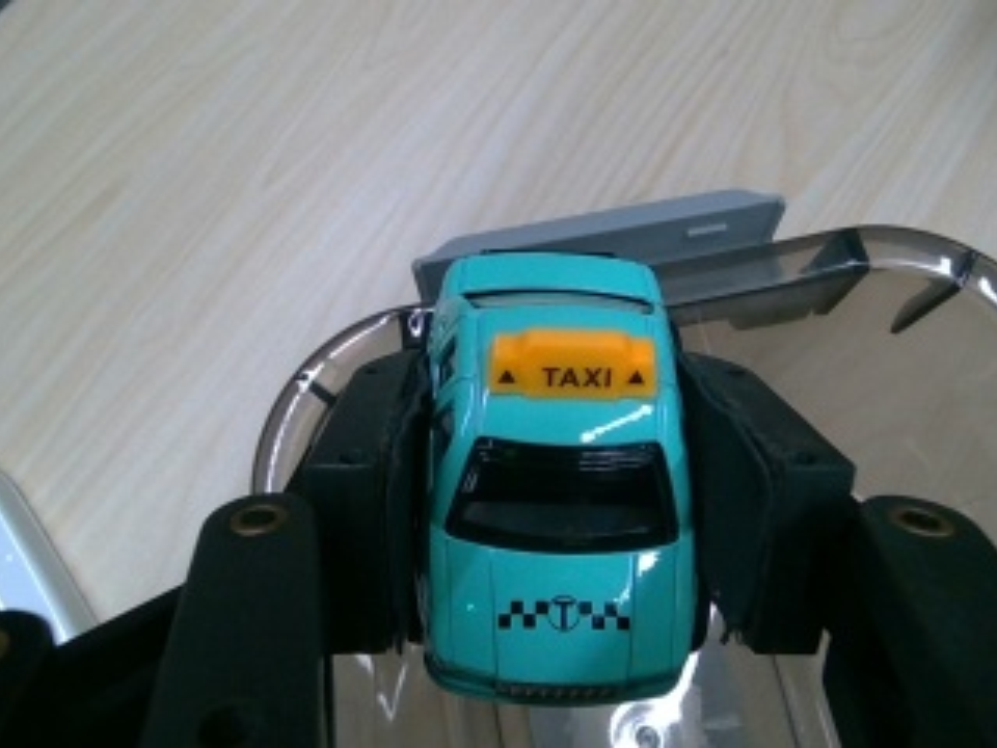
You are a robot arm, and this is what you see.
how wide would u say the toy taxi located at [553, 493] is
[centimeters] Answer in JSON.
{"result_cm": 3.4}

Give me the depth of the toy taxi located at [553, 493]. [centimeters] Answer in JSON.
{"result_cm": 8.8}

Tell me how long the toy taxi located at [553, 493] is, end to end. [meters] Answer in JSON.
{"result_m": 0.066}

